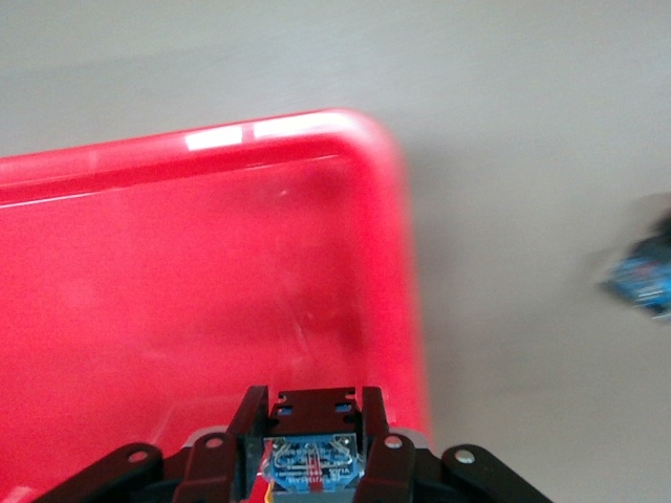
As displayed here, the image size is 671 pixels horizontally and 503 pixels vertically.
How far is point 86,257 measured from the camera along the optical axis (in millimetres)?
241

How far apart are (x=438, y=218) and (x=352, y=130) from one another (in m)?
0.081

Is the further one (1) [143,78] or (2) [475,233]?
(2) [475,233]

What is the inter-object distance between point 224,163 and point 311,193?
0.168 feet

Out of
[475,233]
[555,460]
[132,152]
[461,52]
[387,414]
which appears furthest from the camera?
[555,460]

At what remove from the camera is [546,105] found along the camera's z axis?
23.4cm

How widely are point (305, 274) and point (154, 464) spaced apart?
0.154 m

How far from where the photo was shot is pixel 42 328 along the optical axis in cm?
25.2

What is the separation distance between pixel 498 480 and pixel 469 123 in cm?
19.2

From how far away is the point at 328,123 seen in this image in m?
0.202

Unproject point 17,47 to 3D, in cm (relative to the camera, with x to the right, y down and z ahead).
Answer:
(-16.6, -10.8, 20.9)

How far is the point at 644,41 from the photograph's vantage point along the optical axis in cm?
22.7

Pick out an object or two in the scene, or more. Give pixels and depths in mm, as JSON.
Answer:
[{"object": "red tray", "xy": [158, 263], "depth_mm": 245}, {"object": "blue label", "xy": [311, 461], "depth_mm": 131}]

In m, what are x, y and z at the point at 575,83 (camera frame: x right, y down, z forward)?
(0.136, -0.099, 0.231)

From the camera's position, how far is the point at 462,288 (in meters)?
0.262

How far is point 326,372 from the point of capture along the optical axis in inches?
10.70

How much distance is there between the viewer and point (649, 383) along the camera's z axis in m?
0.292

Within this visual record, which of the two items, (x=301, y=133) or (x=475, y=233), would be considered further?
(x=475, y=233)
